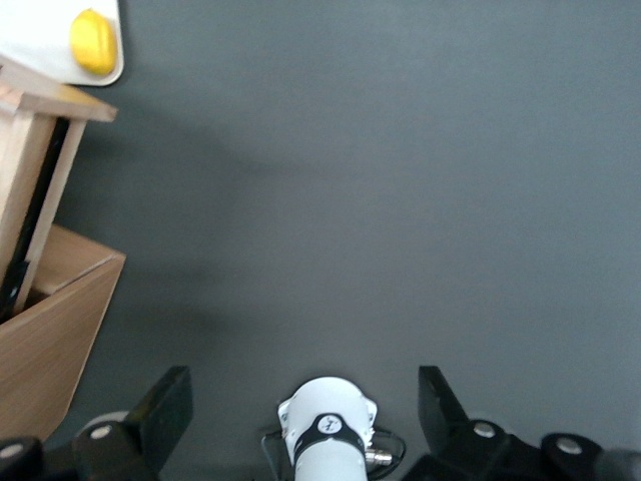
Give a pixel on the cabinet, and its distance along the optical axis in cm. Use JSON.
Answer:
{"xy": [50, 331], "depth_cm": 50.6}

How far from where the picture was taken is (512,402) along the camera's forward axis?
2.549 feet

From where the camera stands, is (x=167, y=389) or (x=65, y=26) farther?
(x=65, y=26)

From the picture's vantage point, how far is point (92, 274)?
57.2 cm

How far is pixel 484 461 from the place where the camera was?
84mm

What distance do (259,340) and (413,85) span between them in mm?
507

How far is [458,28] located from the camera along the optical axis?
576 millimetres

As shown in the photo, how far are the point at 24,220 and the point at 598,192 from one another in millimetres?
825

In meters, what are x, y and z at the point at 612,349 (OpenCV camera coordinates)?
(0.566, 0.213, 0.752)

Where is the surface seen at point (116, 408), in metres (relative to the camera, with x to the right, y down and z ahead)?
(-0.402, 0.323, 0.737)

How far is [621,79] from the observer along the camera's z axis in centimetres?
60.8

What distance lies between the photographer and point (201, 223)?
0.643m

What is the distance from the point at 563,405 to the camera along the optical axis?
2.575 feet

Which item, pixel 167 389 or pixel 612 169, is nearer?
pixel 167 389

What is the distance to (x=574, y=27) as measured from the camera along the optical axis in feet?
1.912

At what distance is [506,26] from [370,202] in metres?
0.335

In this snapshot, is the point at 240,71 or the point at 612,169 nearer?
the point at 240,71

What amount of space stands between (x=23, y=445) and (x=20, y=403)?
56.0 cm
